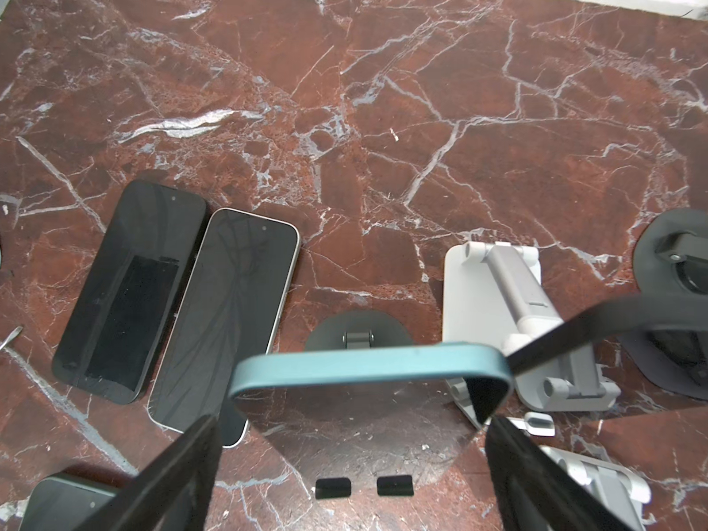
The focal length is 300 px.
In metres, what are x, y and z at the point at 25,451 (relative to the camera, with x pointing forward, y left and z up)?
(0.204, 0.227, -0.120)

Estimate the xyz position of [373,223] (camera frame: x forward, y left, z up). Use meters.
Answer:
(0.227, -0.015, 0.030)

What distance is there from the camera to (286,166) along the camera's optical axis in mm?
240

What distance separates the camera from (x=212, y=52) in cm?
26.4

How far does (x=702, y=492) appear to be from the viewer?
0.612 feet

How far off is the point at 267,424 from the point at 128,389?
0.18 metres

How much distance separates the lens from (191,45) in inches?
10.48

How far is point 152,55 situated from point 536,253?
1.157 ft

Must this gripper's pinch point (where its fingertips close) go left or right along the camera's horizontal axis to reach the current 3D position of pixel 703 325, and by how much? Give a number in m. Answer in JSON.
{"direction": "right", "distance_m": 0.069}

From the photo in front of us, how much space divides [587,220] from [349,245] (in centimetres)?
17.8

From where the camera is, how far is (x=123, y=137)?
0.25 metres

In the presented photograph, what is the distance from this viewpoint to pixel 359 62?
0.841ft

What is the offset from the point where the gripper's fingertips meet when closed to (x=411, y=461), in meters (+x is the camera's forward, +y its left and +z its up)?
(0.041, -0.027, -0.034)

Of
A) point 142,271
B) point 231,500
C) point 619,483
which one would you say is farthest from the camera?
point 142,271

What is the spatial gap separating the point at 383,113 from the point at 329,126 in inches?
1.81

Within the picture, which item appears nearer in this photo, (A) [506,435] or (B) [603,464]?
(A) [506,435]

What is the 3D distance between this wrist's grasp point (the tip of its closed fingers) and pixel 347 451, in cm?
2.7

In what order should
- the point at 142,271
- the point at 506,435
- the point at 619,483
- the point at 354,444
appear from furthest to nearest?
the point at 142,271
the point at 619,483
the point at 354,444
the point at 506,435

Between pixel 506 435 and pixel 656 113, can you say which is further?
pixel 656 113

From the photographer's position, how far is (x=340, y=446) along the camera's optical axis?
109 millimetres

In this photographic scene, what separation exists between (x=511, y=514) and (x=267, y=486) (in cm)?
16.7

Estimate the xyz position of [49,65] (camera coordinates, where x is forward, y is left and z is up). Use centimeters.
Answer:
(26.8, 27.8, 17.1)

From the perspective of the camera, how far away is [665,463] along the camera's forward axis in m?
0.19

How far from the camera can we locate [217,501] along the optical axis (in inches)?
7.64

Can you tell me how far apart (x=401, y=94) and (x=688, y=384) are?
0.920 ft

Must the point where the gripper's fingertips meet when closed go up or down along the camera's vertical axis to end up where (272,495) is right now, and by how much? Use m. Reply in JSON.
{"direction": "down", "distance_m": 0.090}

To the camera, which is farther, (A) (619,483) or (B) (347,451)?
(A) (619,483)
